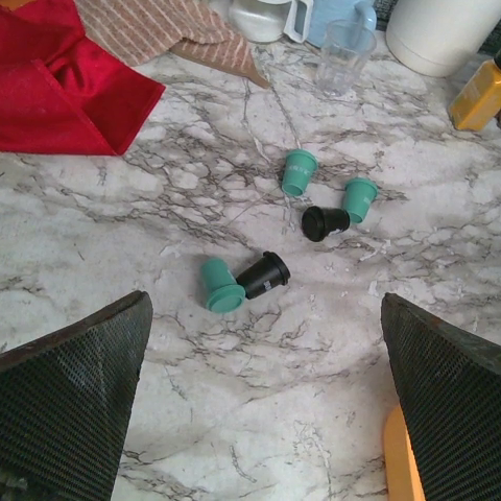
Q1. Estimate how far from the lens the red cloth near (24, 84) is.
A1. Approximately 372 millimeters

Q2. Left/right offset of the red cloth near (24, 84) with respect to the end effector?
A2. 218 millimeters to the left

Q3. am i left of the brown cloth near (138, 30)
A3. No

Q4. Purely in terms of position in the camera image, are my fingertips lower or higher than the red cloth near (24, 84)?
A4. Lower

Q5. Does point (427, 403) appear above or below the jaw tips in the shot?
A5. Below

